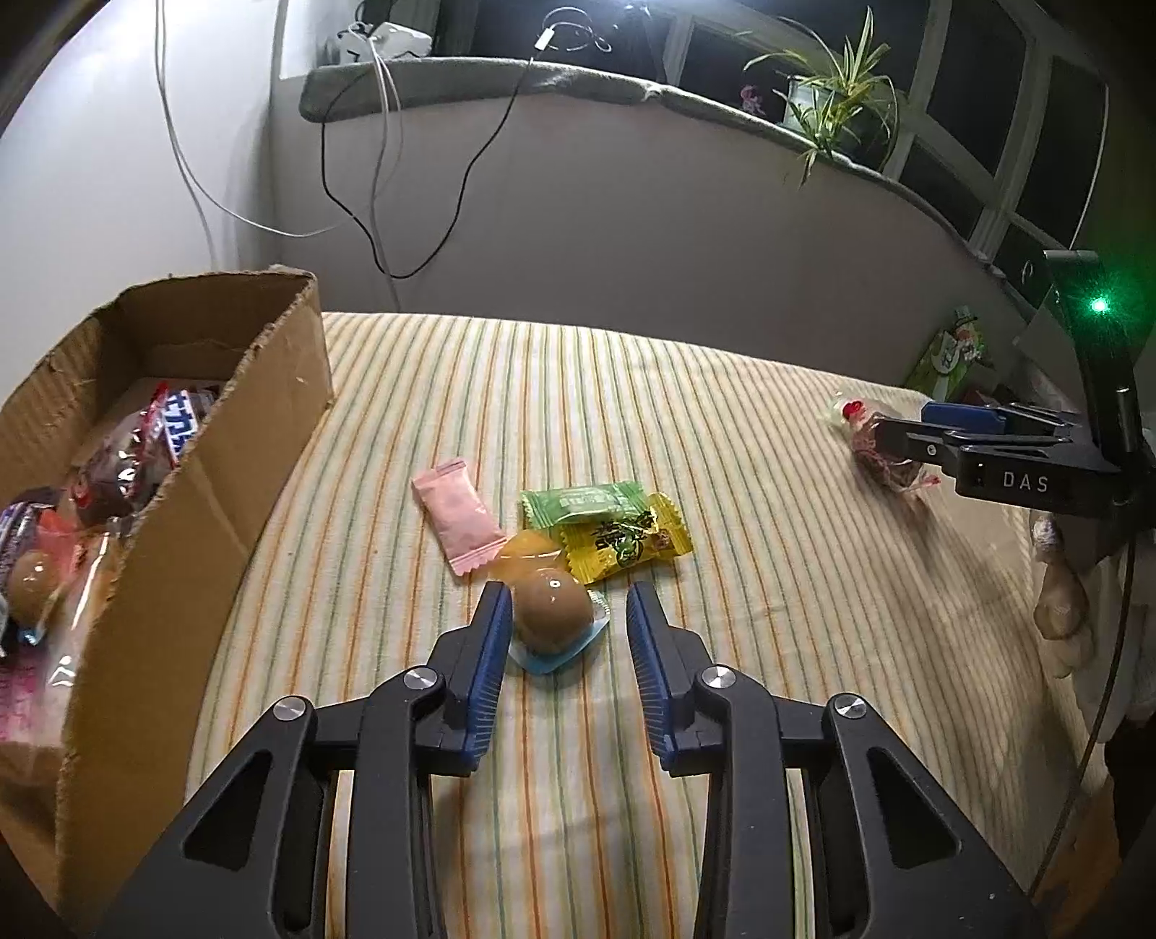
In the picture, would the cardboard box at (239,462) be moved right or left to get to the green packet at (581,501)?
right

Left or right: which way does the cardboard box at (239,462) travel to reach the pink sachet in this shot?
right

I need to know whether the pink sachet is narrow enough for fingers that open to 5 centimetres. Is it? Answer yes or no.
yes

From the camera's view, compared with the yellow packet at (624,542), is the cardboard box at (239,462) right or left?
left

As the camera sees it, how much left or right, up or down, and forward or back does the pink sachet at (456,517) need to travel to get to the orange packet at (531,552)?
right 3 centimetres, down 1 centimetre, back 1 centimetre

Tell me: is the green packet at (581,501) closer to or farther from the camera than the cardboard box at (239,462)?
farther

